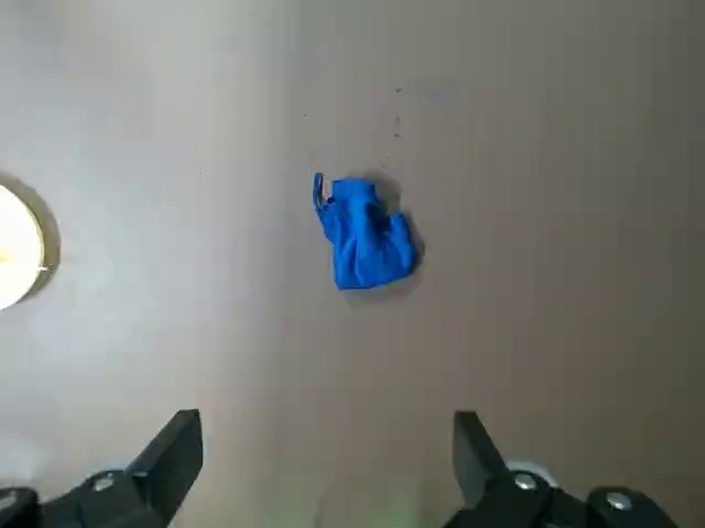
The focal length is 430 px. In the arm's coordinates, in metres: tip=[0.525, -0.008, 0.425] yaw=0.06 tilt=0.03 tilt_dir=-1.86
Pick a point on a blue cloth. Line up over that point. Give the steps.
Blue cloth: pixel (372, 246)
Spot straight below the gripper: (352, 262)
Error right in the image ≈ 0.026 m
Error up in the image ≈ 0.021 m
Image right, in the arm's axes = (cos(yaw), sin(yaw)) = (cos(0.06), sin(0.06)) = (0.998, 0.060)
Image up, in the arm's axes = (-sin(yaw), cos(yaw)) = (-0.060, 0.998)
Move = error right × image right + error up × image up = 0.026 × (0.998, 0.060) + 0.021 × (-0.060, 0.998) = (0.025, 0.023) m
New position = tip + move = (0.525, -0.008) + (0.025, 0.023) = (0.550, 0.015) m
Length of the move = √(0.025² + 0.023²) = 0.034 m
Lined up before moving (within 0.02 m)? 0.034 ≥ 0.02, so no
